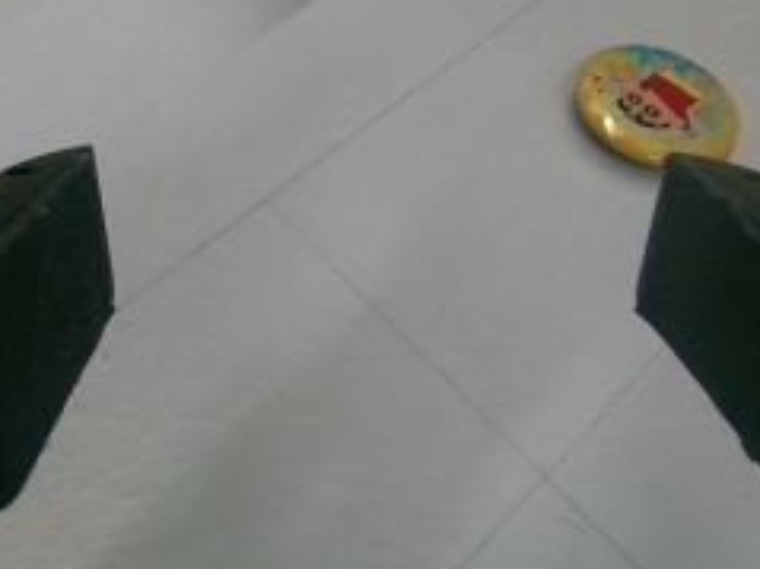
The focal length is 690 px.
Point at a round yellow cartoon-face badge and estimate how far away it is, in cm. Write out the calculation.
Position in the image: (656, 103)
Edges: (582, 70), (730, 144)
Size in pixels = sqrt((730 - 582)^2 + (144 - 70)^2) = 165 px
Physical size ≈ 4.2 cm
Distance from the camera = focal length * physical size / size in pixels = 690 * 4.2 / 165 = 17.6 cm
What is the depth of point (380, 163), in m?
0.183
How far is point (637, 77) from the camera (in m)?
0.187
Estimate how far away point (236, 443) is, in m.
0.149
